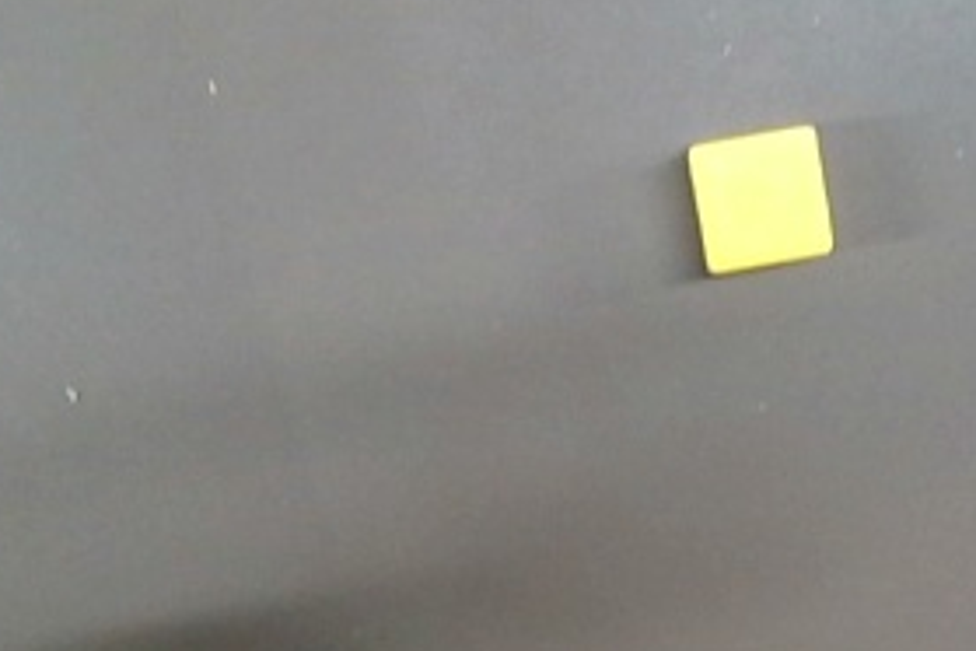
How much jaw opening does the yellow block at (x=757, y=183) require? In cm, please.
5.0 centimeters
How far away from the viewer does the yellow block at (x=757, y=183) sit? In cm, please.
52.8 centimeters
